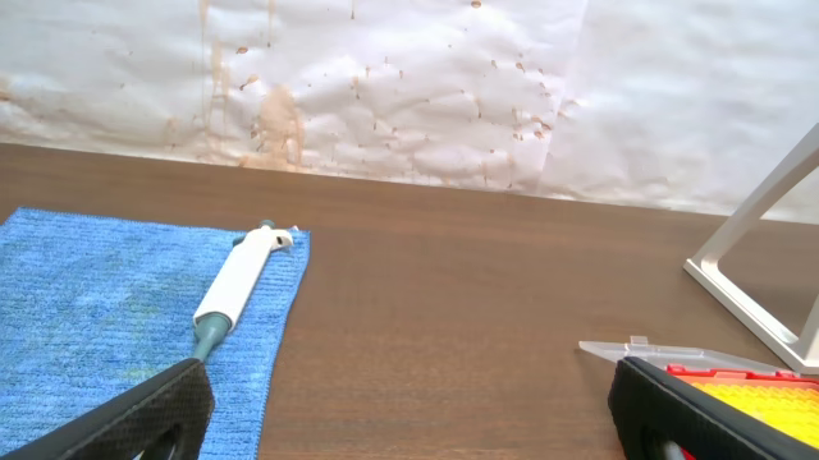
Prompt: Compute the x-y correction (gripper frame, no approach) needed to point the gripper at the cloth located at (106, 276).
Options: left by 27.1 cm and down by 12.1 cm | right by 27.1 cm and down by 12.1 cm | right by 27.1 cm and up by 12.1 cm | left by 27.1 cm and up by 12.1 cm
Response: left by 27.1 cm and down by 12.1 cm

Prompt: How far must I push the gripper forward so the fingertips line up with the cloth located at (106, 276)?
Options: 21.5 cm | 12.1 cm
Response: 21.5 cm

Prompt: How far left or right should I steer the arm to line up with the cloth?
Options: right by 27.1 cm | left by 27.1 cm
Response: left by 27.1 cm

